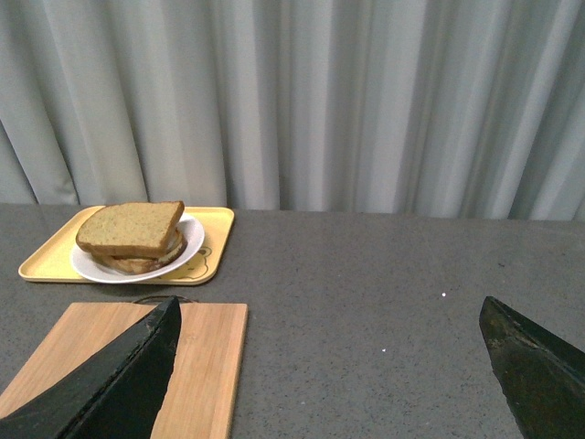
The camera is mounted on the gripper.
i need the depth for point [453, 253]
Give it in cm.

61.1

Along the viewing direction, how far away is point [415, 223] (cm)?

70.2

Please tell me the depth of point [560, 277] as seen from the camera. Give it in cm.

55.4

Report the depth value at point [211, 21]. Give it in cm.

60.3

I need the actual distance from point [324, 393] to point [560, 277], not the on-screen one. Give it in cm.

42.4

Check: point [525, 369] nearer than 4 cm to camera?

no

